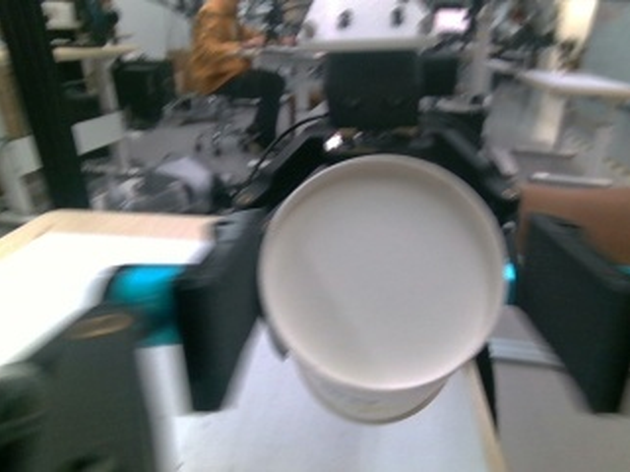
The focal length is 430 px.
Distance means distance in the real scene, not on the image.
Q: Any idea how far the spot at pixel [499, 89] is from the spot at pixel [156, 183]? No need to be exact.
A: Roughly 384 centimetres
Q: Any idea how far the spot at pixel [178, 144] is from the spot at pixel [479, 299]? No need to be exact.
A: Roughly 337 centimetres
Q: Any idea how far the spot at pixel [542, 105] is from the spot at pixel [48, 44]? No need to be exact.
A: Roughly 397 centimetres
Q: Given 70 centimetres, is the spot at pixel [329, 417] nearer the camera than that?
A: Yes
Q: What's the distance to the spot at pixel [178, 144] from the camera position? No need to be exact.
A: Roughly 322 centimetres
